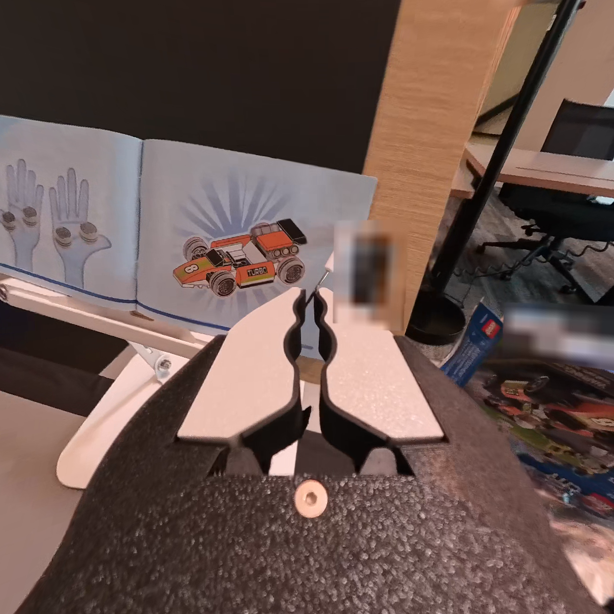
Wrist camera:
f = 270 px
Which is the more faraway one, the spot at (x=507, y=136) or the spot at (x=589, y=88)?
The spot at (x=589, y=88).
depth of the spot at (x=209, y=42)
5.4 inches.
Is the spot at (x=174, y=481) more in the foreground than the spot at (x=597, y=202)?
Yes.
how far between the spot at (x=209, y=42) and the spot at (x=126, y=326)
6.3 inches.
